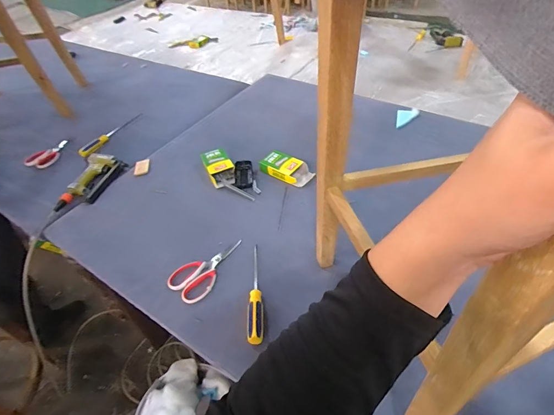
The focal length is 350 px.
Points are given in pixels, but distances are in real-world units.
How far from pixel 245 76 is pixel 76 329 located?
1.570 metres

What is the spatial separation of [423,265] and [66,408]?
1817mm

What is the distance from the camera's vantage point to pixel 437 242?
196 mm

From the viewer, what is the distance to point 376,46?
2.349 m

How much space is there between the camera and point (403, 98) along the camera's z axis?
5.814ft

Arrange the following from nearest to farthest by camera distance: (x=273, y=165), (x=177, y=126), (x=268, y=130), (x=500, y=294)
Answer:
(x=500, y=294) → (x=273, y=165) → (x=268, y=130) → (x=177, y=126)

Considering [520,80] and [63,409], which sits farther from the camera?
[63,409]

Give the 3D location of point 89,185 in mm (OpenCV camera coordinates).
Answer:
(-597, -70, 1091)

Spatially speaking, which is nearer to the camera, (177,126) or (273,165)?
(273,165)

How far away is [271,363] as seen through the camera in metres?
0.296

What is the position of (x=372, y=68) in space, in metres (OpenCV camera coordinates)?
(0.601, -0.880, 2.194)

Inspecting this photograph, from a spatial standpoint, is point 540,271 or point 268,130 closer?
point 540,271

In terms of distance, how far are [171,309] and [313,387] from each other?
569mm

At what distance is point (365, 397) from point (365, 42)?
2.486 meters

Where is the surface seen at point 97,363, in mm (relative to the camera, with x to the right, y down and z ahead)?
(-831, 718, 1588)

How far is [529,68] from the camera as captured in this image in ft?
0.545

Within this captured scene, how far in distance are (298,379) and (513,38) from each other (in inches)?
10.20

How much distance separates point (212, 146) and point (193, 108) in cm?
44.0

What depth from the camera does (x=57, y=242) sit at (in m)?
1.096

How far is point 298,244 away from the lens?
0.836 m

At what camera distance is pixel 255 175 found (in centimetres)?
105.0

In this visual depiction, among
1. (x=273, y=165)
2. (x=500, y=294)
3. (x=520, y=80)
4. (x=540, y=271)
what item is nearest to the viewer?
(x=520, y=80)

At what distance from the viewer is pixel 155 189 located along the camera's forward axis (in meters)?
1.088
